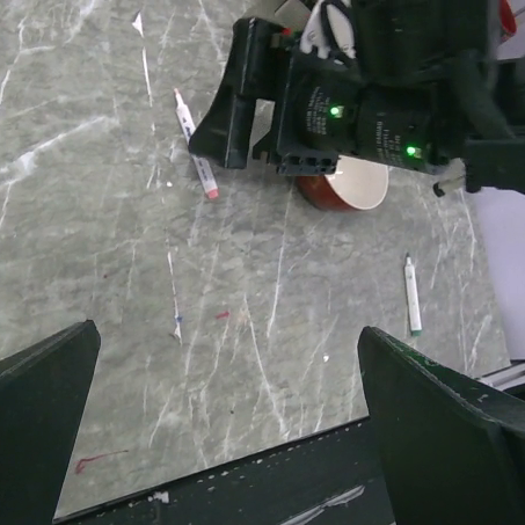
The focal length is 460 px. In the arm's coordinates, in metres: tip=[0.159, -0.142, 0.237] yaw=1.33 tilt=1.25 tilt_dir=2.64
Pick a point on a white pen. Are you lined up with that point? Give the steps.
White pen: pixel (183, 112)
Where the gripper would land, going straight down: (43, 371)
Gap right in the image ≈ 0.093 m
Gap up in the image ≈ 0.251 m
Image right, in the arm's axes = (cos(yaw), sin(yaw)) = (cos(1.33), sin(1.33)) = (0.238, 0.971)
Image up, in the arm's axes = (-sin(yaw), cos(yaw)) = (-0.971, 0.238)
Move = gap right · image right + gap up · image up = 0.093 · (0.238, 0.971) + 0.251 · (-0.971, 0.238) = (-0.222, 0.150) m
Goal = tip + move = (0.159, -0.142) + (-0.222, 0.150) = (-0.063, 0.008) m
Length of the move = √((-0.222)² + 0.150²) = 0.268 m
Lined up (within 0.02 m)? 0.268 ≥ 0.02, so no
